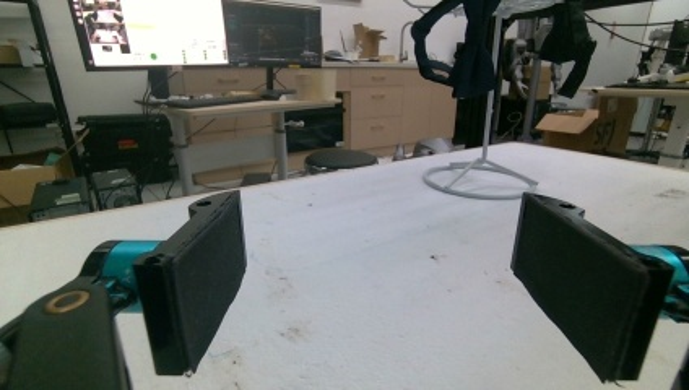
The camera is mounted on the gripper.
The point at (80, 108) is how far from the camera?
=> approximately 253.2 cm
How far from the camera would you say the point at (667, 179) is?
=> approximately 46.7 cm
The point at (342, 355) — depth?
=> approximately 18.0 cm
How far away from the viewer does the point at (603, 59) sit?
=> approximately 451.5 cm
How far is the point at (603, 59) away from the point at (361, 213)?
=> approximately 561.0 cm
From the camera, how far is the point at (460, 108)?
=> approximately 353.2 cm
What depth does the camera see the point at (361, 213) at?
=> approximately 35.7 cm
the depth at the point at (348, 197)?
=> approximately 40.6 cm
